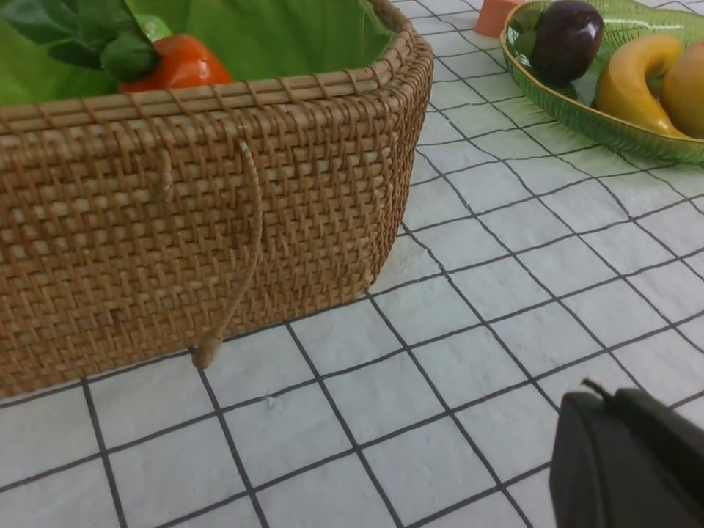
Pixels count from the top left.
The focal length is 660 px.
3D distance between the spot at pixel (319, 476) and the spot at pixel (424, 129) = 30 centimetres
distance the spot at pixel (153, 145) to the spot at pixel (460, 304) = 19 centimetres
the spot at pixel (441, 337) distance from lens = 34 centimetres
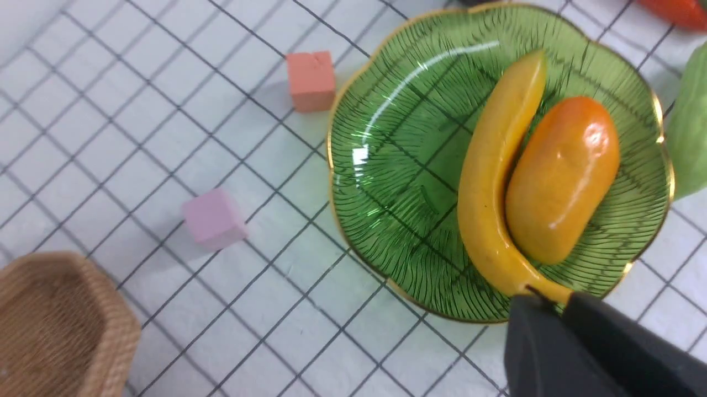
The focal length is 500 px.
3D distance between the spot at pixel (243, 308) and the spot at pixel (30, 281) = 16 centimetres
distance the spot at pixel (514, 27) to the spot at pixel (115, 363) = 39 centimetres
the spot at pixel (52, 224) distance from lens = 46 centimetres
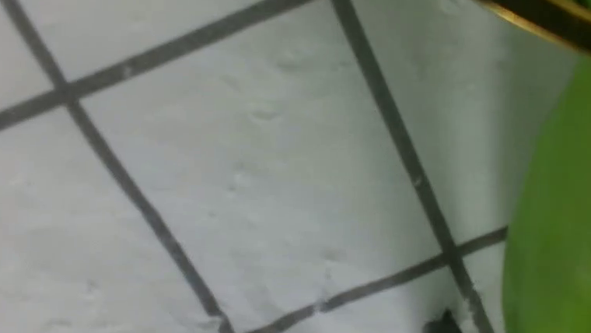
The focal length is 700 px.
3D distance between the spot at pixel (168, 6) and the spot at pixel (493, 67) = 5 centimetres
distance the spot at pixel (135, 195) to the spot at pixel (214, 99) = 2 centimetres
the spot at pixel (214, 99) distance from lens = 11 centimetres
